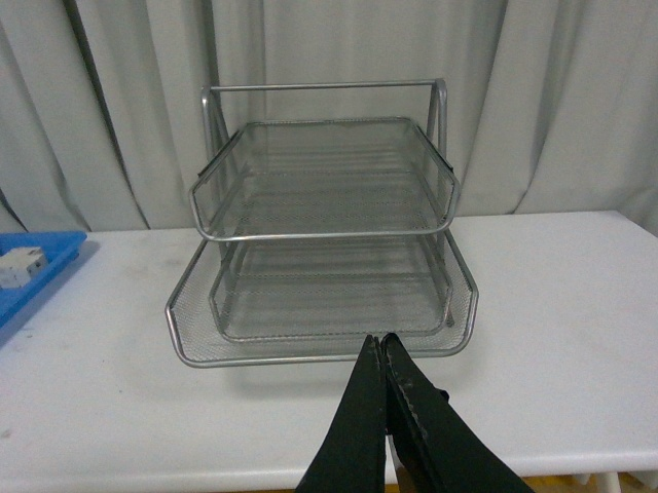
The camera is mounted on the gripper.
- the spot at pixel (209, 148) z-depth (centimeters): 49.9
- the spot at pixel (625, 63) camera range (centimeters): 58.7
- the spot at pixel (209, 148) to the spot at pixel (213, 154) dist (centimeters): 1.1
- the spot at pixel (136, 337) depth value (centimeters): 49.7
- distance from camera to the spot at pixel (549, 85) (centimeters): 62.5
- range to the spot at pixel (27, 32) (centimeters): 54.1
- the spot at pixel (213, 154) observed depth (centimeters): 50.8
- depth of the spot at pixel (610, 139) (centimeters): 65.5
